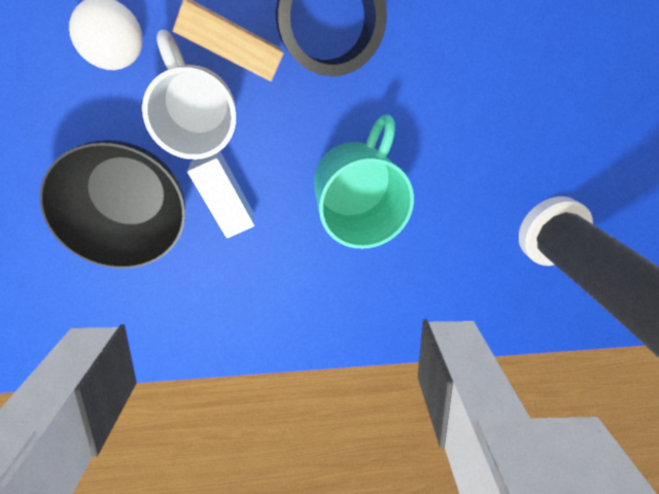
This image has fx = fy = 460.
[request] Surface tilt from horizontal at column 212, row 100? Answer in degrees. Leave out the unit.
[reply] 0
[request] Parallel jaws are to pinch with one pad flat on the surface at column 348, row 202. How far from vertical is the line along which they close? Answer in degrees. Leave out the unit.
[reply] 0
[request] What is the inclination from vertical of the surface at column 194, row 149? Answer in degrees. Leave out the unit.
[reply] 3
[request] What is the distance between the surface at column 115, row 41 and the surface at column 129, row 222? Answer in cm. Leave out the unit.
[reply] 19.1
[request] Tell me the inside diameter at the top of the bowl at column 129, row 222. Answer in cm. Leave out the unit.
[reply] 12.5
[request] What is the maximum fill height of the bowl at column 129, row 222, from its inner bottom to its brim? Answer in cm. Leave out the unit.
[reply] 4.9
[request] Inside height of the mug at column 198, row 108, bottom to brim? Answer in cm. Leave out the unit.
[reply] 6.0
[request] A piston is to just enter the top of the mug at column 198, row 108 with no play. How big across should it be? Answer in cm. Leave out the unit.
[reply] 7.1
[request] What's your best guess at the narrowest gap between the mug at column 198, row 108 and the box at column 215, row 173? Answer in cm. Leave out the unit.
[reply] 1.2
